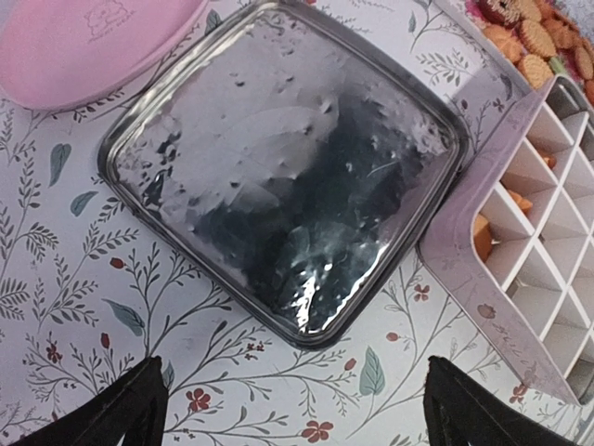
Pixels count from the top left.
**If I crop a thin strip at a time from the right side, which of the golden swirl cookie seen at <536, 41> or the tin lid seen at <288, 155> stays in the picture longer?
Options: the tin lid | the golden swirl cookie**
the tin lid

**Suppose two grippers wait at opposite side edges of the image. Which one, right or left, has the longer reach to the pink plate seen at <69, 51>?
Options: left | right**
right

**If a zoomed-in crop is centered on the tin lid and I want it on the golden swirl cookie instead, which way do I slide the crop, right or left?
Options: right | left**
right

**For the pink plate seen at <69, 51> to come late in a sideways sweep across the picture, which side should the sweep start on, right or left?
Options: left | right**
right

